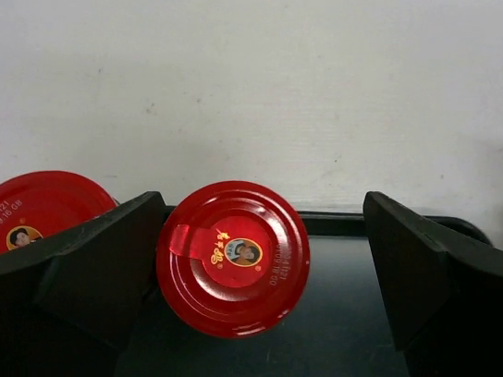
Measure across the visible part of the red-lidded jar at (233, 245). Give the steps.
Real size ~ 6.5 cm
Opposite edges: (233, 181), (233, 337)
Size in the image = 337 - 181 = 156 px
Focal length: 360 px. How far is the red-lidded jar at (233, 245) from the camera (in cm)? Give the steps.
Distance = focal length * real size / size in the image = 360 * 6.5 / 156 = 15.0 cm
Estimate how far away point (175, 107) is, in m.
0.32
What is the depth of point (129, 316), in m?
0.12
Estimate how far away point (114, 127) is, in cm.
30.5
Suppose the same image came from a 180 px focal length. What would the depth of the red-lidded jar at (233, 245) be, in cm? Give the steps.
Distance = focal length * real size / size in the image = 180 * 6.5 / 156 = 7.5 cm
